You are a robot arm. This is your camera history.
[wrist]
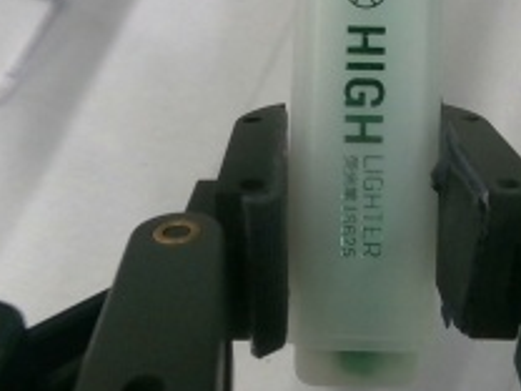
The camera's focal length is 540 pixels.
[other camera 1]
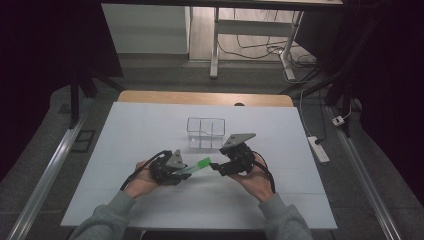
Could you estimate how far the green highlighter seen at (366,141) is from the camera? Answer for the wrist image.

0.074 metres

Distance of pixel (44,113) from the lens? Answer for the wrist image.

0.177 metres

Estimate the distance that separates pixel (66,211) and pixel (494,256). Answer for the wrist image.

0.131 metres

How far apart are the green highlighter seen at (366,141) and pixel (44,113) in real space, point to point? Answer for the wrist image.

0.133 metres

